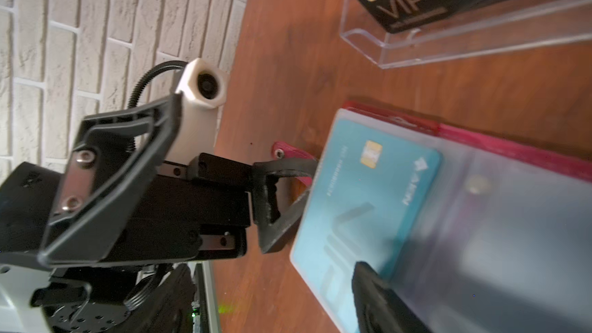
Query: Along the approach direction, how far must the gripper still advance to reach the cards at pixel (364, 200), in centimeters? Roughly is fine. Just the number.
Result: 2
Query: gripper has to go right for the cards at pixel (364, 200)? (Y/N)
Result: Y
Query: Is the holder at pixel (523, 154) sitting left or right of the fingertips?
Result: right
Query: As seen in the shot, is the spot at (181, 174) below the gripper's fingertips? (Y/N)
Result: N
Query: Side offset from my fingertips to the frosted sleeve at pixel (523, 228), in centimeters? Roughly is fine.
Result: right by 7
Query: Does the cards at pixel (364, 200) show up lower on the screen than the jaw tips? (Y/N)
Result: N
